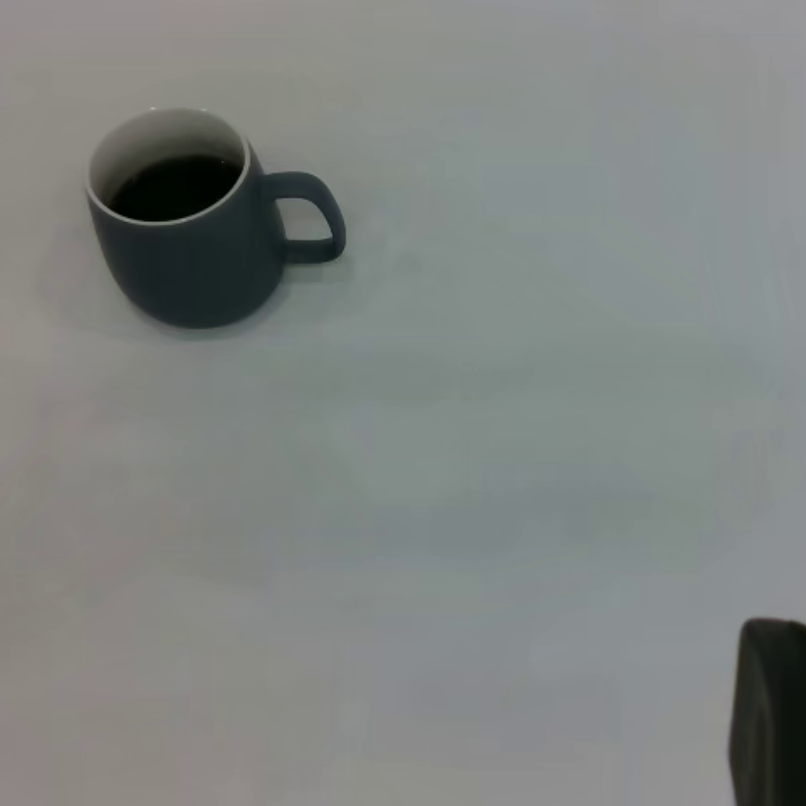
What's the cup's width in meters? Roughly is fine. Format: JSON
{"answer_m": 0.09}
Checking: how far is the cup at column 200, row 269 from the handle at column 282, row 185 in meters? Roughly is fine. Format: JSON
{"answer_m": 0.07}
Please tell me the depth of the cup as seen from the camera. (Unit: meters) Roughly is fine. Format: JSON
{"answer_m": 0.52}
